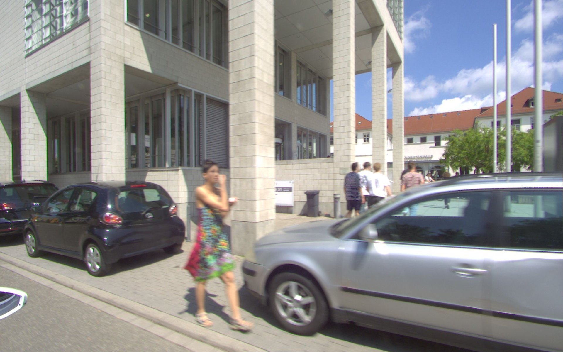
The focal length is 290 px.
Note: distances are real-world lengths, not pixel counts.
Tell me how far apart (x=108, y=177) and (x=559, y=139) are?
1079 centimetres

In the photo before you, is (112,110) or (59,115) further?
(59,115)

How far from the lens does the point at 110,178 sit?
837 cm

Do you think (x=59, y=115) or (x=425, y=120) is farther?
(x=425, y=120)

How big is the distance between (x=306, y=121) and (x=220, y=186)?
55.0ft

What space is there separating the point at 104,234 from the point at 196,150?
24.9ft

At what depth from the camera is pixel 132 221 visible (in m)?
4.79

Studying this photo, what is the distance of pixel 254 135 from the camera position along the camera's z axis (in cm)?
538

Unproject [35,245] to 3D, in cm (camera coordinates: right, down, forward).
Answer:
(-485, 121, 567)

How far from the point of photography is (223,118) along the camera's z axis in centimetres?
1285

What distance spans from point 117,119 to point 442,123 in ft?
230

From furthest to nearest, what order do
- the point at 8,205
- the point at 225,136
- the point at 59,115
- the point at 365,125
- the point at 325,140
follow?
the point at 365,125 → the point at 325,140 → the point at 59,115 → the point at 225,136 → the point at 8,205

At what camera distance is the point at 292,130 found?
1746cm

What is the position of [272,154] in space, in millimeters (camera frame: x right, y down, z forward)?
(-178, -515, 5778)

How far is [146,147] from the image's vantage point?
11830 mm

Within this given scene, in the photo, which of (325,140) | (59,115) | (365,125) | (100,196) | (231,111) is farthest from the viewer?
(365,125)

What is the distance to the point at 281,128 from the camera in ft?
66.5

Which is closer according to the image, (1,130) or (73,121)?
(1,130)

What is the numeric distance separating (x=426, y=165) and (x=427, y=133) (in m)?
23.8

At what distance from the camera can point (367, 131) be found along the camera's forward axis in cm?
5784

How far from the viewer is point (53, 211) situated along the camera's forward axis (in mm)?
5563

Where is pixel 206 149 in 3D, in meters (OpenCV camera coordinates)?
(-3.01, -1.23, 11.49)

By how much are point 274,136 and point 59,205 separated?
4582 mm
